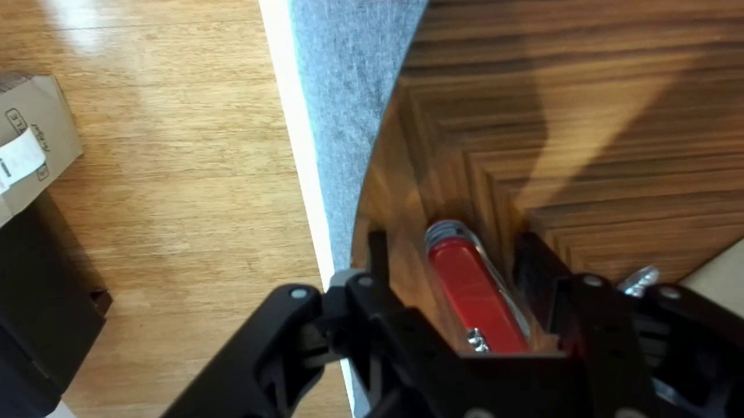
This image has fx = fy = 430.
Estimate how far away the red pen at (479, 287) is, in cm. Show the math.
Physical span ≈ 2.2 cm
Endpoints: (450, 304), (499, 277)
Span in pixels = sqrt((499 - 450)^2 + (304 - 277)^2) = 56 px
Depth = focal length * physical span / span in pixels = 430 * 2.2 / 56 = 16.9 cm
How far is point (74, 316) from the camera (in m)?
1.29
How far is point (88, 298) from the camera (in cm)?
135.7
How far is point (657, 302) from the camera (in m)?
0.11
